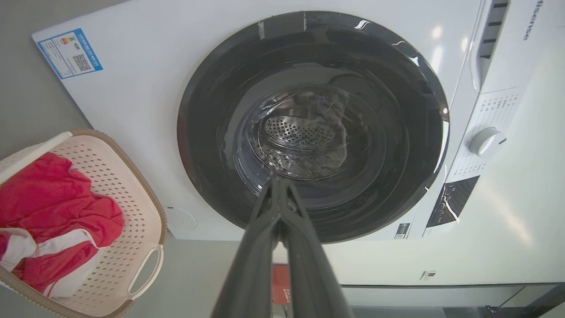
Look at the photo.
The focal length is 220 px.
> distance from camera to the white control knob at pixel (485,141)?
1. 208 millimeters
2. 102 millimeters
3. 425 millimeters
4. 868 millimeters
3.
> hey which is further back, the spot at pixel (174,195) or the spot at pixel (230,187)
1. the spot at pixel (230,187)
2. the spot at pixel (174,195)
2.
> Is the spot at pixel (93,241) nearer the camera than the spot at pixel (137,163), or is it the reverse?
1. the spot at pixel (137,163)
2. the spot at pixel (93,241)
2.
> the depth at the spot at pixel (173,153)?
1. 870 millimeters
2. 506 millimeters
2.
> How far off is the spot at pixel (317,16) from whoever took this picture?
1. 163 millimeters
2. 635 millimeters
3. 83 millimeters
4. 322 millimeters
4.
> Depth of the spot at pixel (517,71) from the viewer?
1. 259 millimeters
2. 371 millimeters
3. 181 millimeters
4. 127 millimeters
2.
